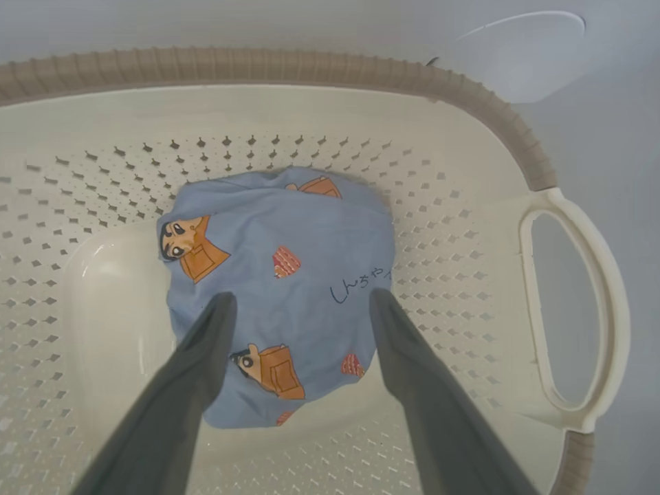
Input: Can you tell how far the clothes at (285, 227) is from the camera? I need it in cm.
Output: 19.9
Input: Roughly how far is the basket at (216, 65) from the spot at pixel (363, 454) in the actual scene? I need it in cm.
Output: 23.8
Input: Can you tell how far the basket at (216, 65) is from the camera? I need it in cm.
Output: 11.6
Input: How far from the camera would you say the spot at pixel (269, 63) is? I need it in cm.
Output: 12.1
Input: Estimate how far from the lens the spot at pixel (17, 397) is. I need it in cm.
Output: 16.8
